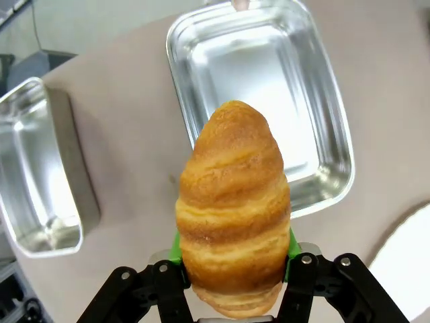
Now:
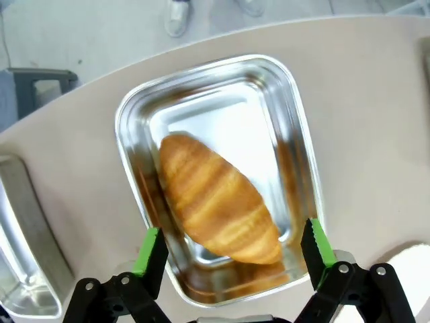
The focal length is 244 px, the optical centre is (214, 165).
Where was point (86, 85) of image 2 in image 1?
[135, 28]
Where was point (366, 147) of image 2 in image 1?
[382, 93]
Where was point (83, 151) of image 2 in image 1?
[127, 83]
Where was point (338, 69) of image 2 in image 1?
[352, 24]
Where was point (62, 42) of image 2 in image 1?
[91, 32]
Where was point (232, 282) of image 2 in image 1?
hidden
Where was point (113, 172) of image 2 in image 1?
[154, 101]
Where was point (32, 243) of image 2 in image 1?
[65, 163]
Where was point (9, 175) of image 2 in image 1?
[53, 100]
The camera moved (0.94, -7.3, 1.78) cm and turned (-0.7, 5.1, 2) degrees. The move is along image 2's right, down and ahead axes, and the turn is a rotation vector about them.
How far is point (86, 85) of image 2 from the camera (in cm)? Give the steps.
Same point in image 1: (135, 28)
Lens distortion: too large to triangulate
Estimated depth ≈ 19.8 cm
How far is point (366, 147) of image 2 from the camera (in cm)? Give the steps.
Same point in image 1: (382, 93)
Lens distortion: too large to triangulate
Estimated depth ≈ 22.1 cm
